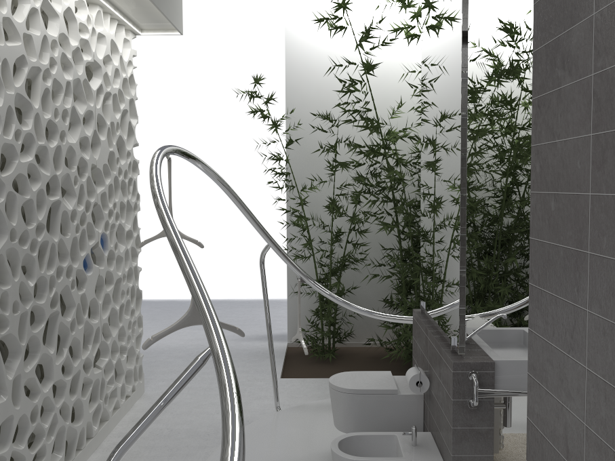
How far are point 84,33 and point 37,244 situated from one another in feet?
5.20

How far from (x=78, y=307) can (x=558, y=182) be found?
10.8 ft

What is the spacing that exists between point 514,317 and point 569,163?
525 cm

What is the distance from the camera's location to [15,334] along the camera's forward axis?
3.10 metres

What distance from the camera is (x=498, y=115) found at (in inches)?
219

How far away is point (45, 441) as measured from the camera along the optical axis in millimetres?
3447

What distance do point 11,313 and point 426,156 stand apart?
246cm

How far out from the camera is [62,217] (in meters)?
3.74

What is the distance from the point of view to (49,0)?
137 inches

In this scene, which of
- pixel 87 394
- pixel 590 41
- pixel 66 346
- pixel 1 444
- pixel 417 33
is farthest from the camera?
pixel 417 33

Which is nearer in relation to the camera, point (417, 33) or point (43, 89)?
point (43, 89)

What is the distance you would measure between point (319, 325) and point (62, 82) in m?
4.20

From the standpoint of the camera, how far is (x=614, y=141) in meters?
1.24

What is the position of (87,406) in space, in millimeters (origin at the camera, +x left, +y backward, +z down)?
(1472, -4064, 1179)

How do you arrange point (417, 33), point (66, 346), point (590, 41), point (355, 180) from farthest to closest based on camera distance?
point (417, 33), point (355, 180), point (66, 346), point (590, 41)

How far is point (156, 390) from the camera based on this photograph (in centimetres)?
540

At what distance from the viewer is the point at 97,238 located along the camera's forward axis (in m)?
4.23

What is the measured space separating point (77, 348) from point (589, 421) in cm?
337

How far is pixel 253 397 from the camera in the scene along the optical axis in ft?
17.1

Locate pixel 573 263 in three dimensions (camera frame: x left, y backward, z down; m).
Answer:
(-0.64, -1.45, 0.08)

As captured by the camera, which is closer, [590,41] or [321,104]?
[590,41]

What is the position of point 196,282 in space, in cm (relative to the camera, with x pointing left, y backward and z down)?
(43, -235, 20)

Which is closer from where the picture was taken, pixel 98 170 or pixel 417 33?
pixel 98 170
